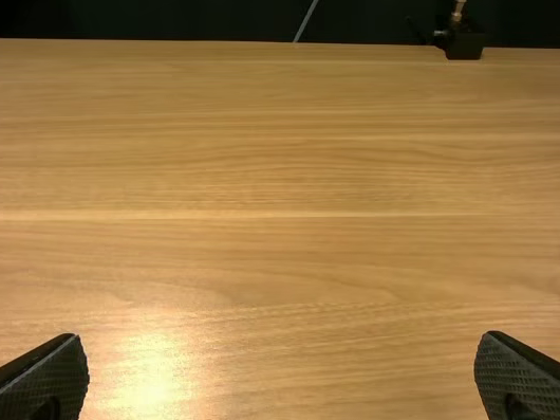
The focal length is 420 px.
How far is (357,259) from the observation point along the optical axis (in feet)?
0.93

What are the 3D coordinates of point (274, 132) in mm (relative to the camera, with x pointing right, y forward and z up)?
(-6, 400, 74)

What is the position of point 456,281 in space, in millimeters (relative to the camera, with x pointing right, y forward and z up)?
(116, 271, -47)

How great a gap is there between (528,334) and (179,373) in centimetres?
20.3

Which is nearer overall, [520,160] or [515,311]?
[515,311]

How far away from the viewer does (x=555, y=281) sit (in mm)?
273

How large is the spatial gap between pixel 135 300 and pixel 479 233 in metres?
0.24

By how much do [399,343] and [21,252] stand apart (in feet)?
0.82

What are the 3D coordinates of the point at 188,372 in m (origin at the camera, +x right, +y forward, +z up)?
(-0.049, 0.218, -0.087)

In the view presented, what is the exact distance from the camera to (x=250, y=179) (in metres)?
0.34

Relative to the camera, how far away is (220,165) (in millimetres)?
357

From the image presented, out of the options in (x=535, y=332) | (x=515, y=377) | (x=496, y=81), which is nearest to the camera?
(x=515, y=377)

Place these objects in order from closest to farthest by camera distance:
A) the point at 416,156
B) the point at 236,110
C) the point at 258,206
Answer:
the point at 258,206 < the point at 416,156 < the point at 236,110

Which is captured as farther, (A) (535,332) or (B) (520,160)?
(B) (520,160)

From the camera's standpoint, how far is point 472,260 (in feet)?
0.94

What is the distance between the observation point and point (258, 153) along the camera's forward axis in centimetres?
37.3

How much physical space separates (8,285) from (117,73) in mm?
311

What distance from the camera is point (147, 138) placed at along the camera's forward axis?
0.39 m

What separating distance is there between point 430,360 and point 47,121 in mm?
396

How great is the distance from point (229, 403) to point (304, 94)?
345 mm

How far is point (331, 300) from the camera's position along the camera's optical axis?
0.840ft

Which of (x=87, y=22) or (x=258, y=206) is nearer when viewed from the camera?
(x=258, y=206)

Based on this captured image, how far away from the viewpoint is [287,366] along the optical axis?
22.2cm
